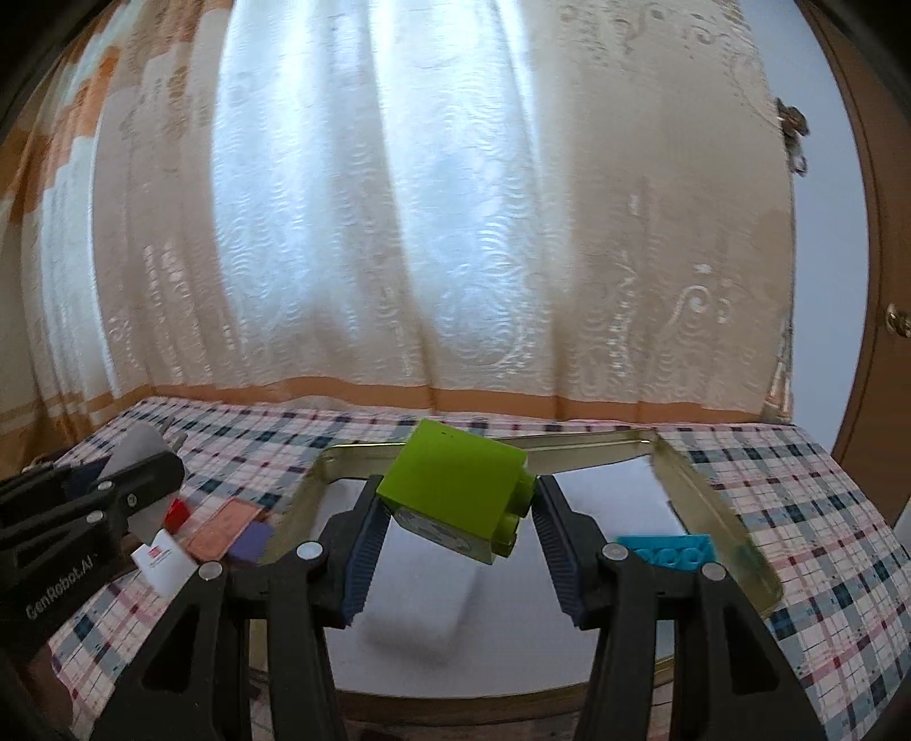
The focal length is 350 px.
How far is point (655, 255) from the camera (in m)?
0.30
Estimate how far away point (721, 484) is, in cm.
26.5
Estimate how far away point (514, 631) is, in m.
0.16
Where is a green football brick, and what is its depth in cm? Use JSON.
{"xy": [454, 487], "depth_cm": 10.0}
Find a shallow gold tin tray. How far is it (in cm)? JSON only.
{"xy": [694, 500], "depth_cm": 21.2}
